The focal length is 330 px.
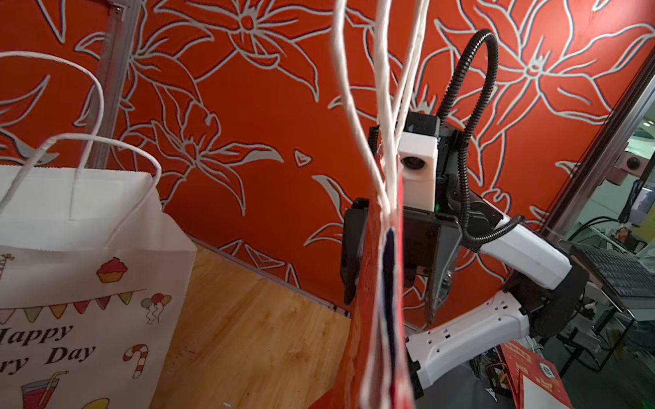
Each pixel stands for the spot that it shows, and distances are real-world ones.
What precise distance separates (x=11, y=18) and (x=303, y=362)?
713 millimetres

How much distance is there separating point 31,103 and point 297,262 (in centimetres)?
57.8

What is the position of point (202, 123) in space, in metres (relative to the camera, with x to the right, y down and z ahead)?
(-0.276, -0.174, 0.830)

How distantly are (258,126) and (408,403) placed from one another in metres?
0.769

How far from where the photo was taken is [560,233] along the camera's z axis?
65.2cm

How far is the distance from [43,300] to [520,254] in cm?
49.5

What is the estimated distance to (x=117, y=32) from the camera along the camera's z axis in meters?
0.793

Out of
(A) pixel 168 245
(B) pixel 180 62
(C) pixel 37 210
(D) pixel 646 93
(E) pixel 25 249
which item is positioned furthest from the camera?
(B) pixel 180 62

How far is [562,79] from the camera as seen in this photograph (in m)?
0.598

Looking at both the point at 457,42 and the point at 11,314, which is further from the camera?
the point at 457,42

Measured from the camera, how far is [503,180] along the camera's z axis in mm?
682

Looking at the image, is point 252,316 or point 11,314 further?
point 252,316

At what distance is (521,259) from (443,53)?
1.393 feet

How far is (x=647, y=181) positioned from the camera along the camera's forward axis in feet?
1.541

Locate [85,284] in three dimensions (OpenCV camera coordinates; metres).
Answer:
(-0.199, 0.063, 0.324)

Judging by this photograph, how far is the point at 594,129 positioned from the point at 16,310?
2.850 feet

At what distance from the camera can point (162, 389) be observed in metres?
0.510

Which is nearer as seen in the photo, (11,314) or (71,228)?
(11,314)

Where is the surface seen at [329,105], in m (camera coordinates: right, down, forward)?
(0.010, -0.202, 0.741)

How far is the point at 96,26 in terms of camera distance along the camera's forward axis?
0.766 m

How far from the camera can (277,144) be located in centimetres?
79.7

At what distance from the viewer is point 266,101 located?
776mm

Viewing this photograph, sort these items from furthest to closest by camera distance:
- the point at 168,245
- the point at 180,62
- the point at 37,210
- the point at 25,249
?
the point at 180,62 > the point at 37,210 > the point at 168,245 > the point at 25,249
